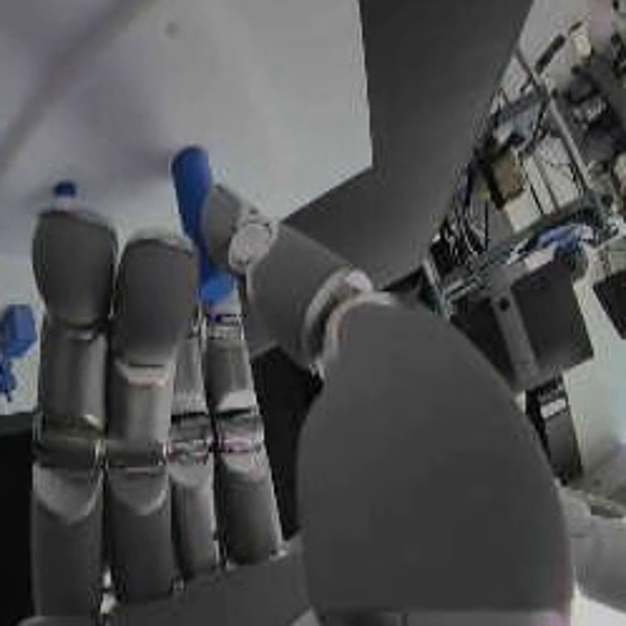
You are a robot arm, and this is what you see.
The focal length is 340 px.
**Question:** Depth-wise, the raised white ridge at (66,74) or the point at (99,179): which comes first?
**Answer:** the raised white ridge at (66,74)

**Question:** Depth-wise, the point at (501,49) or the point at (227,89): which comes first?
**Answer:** the point at (227,89)

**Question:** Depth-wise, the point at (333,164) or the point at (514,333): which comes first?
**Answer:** the point at (333,164)

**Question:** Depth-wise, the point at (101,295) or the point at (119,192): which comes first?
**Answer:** the point at (101,295)

